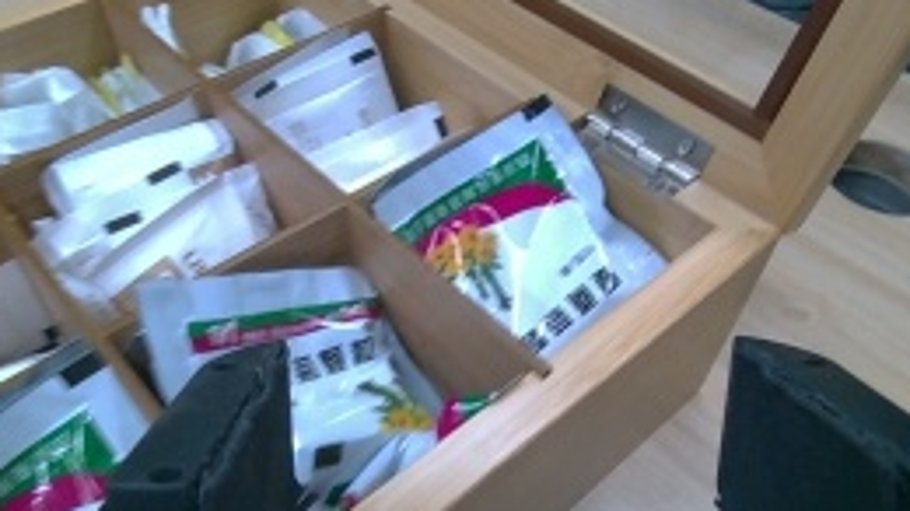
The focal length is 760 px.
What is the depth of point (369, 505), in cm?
14.4
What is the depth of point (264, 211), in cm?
22.8
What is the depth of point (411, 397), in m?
0.194
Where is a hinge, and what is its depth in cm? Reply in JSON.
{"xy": [631, 134], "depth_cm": 21.8}
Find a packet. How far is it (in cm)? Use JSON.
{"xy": [19, 470], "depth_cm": 15.7}
